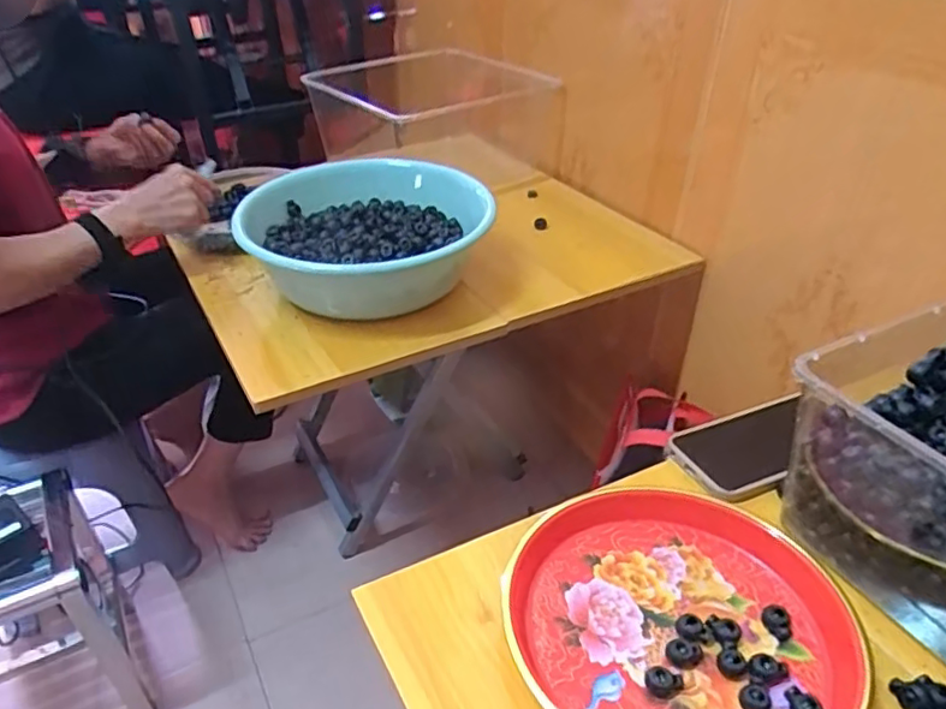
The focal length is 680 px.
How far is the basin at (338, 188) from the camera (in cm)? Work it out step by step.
Edge pixels: (232, 220), (494, 220)
Actual span ≈ 31.5 cm
Span in the image = 494 - 232 = 262 px
Depth = focal length × actual span / span in the image = 680 × 31.5 / 262 = 81.8 cm
